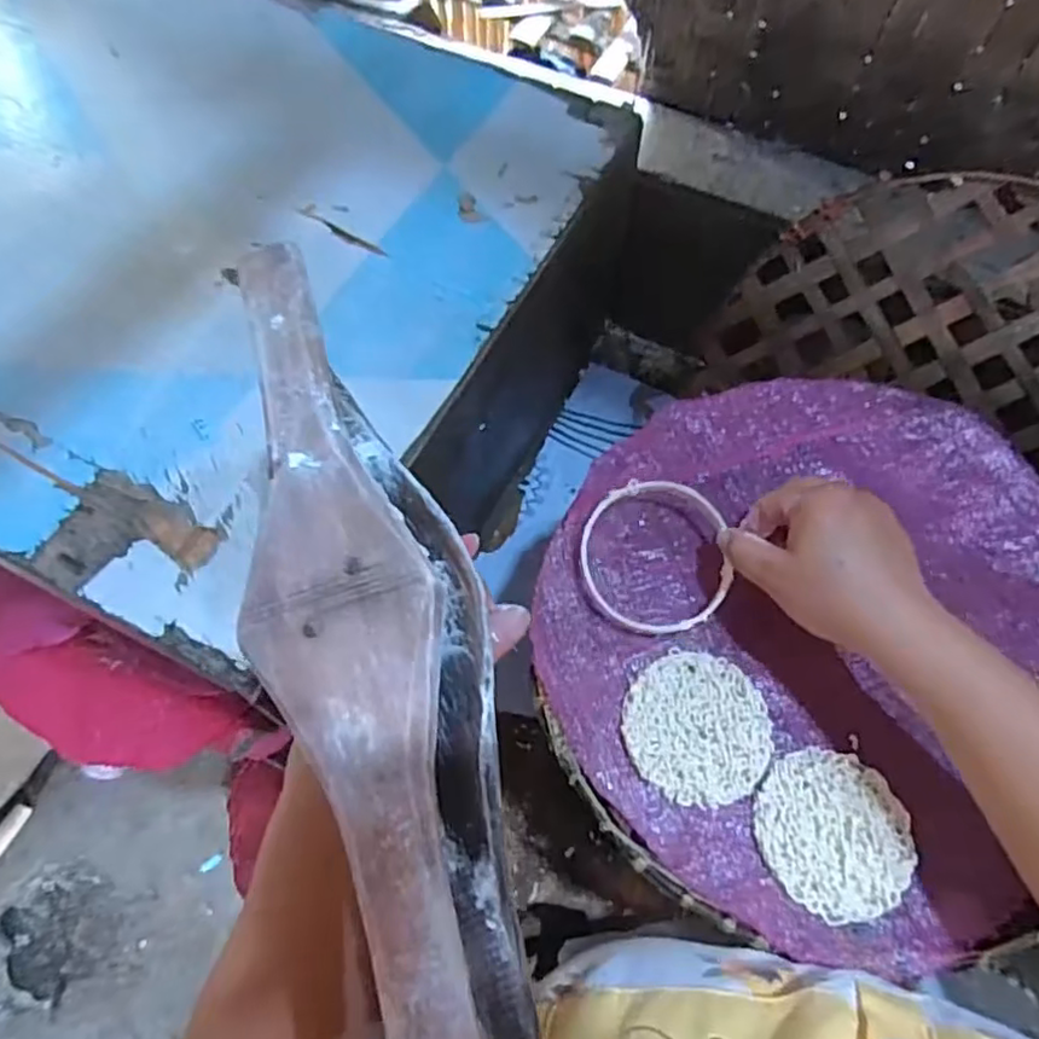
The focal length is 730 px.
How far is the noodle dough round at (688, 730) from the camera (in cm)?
39.8
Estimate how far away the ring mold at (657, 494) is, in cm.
42.9
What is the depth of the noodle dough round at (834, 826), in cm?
37.5
